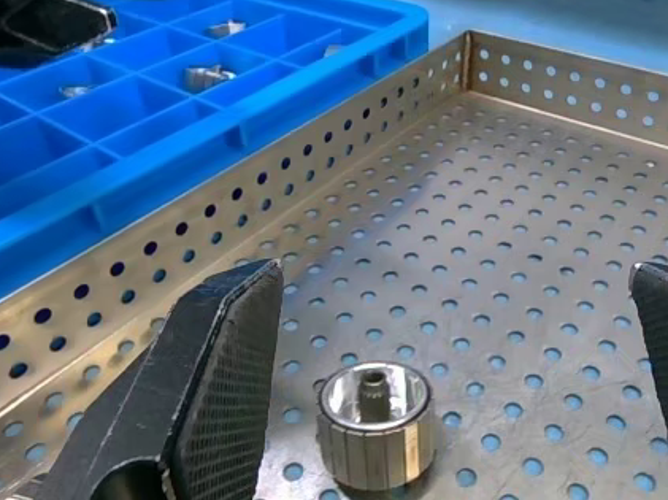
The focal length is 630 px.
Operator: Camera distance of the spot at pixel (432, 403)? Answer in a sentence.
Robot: The distance between the lens and the spot at pixel (432, 403) is 7.2in.
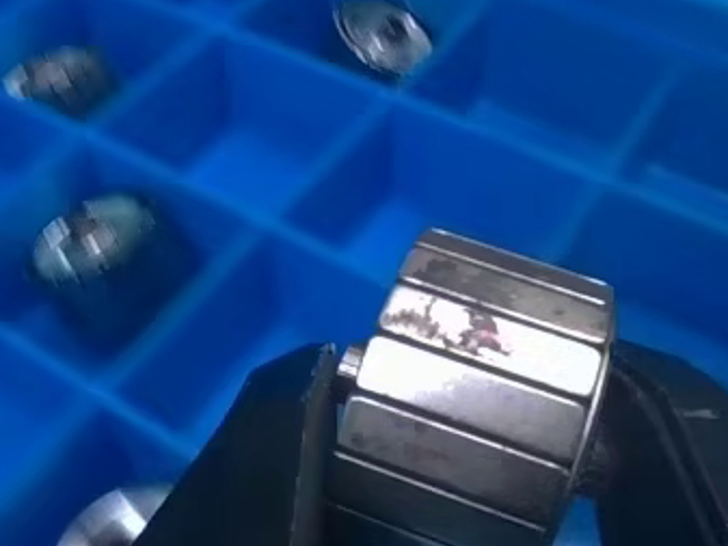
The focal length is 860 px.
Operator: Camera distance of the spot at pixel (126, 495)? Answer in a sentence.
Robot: The distance between the lens and the spot at pixel (126, 495) is 6.2in.
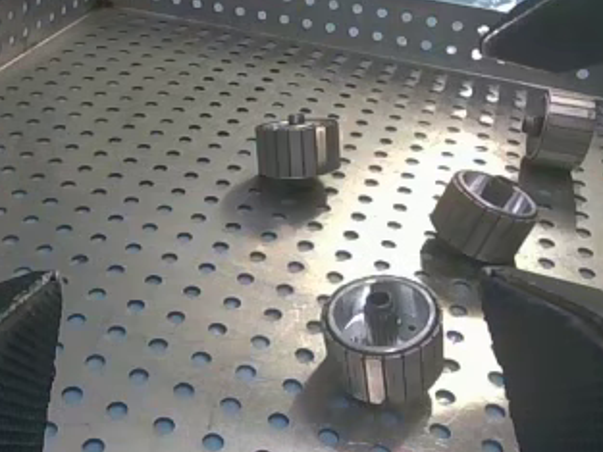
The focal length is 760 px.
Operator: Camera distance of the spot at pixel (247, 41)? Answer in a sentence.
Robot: The distance between the lens and the spot at pixel (247, 41) is 18.2in.
